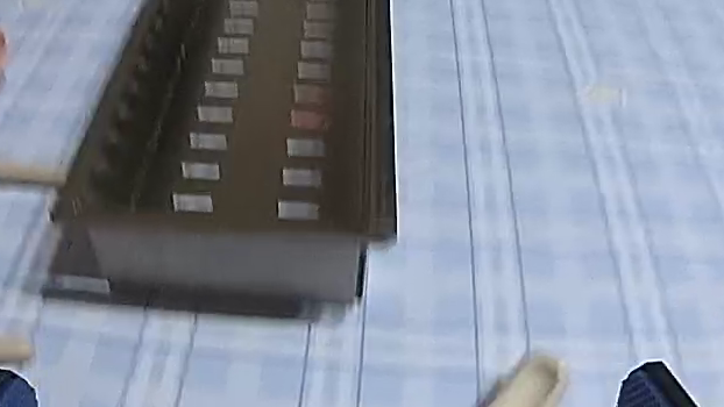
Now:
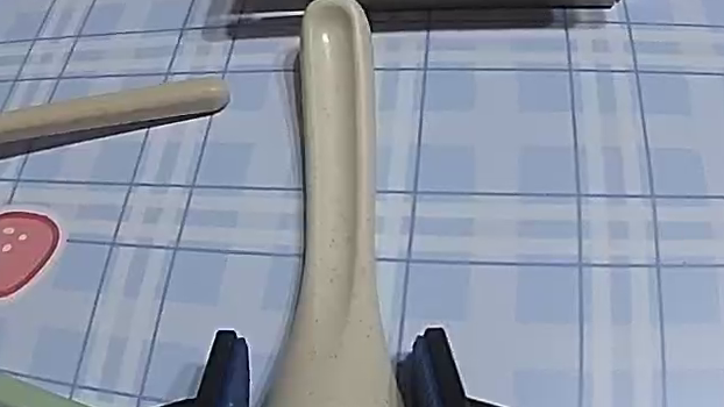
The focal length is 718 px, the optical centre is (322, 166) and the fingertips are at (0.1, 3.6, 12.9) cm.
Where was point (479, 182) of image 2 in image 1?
out of view
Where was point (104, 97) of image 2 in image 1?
out of view
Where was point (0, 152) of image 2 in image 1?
out of view
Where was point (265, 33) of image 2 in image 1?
[70, 299]
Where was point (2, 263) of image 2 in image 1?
out of view
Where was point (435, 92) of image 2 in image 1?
[194, 374]
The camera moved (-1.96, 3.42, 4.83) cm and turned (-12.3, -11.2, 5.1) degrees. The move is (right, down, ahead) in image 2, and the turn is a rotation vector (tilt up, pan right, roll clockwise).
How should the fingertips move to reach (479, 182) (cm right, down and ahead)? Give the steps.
In image 1: out of view, so can't triangulate
Depth by eye ~ 15.0 cm
Right of the camera = (x - centre x) * depth / focal length = (479 - 322) * 15.0 / 718 = 3.3 cm
Down from the camera = (y - centre y) * depth / focal length = (182 - 166) * 15.0 / 718 = 0.3 cm
From the fingertips = (right, down, depth) - fingertips = (3.3, 0.3, 15.0) - (0.1, 3.6, 12.9) = (3.2, -3.3, 2.1) cm
If I closed now, would that point be between the fingertips? no
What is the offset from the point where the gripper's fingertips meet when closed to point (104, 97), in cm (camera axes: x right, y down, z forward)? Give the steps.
In image 1: out of view, so can't triangulate
Depth by eye ~ 17.6 cm
Right of the camera ~ -5.5 cm
Down from the camera ~ -1.8 cm
From the fingertips = (right, down, depth) - fingertips = (-5.5, -1.8, 17.6) - (0.1, 3.6, 12.9) = (-5.6, -5.4, 4.7) cm
If I closed now, would that point be between the fingertips? no
